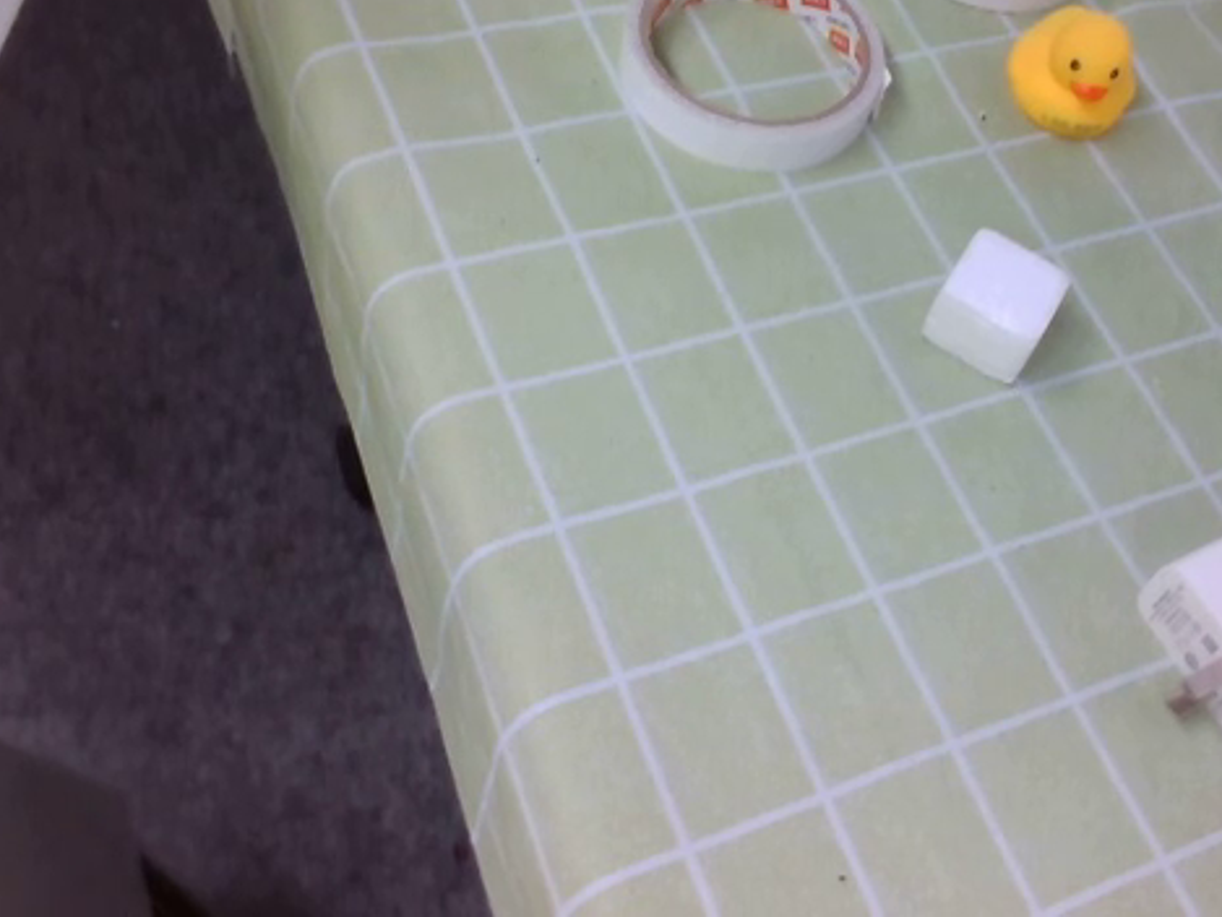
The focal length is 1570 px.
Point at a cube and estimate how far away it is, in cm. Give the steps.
Pixel: (1001, 293)
Edge pixels: (964, 359), (1027, 251)
Size in pixels = √((1027 - 964)² + (359 - 251)²) = 125 px
Real size ≈ 4.0 cm
Depth = focal length × real size / size in pixels = 1570 × 4.0 / 125 = 50.2 cm
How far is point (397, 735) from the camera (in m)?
1.19
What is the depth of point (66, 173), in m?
1.43
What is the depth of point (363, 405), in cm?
51.3
